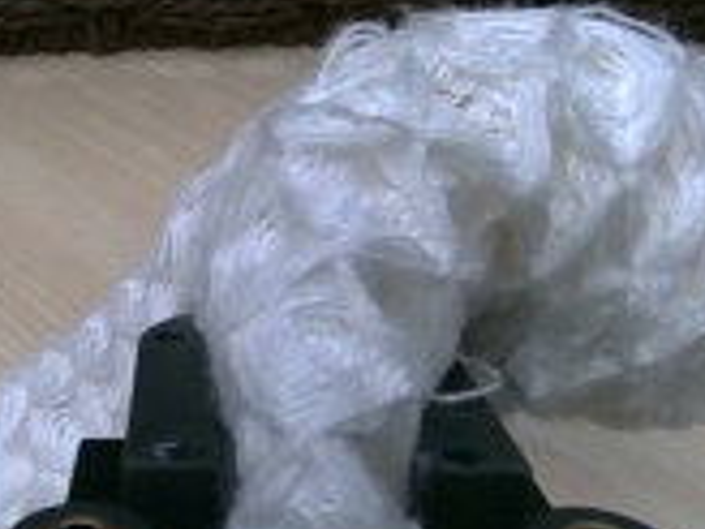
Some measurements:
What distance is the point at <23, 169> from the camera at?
19.2 cm

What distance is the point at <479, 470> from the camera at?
7.9 cm

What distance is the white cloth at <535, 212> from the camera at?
9.0 cm

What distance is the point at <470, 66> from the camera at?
9.2 cm

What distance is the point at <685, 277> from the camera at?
9.2 cm

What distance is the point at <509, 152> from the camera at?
8.8 cm

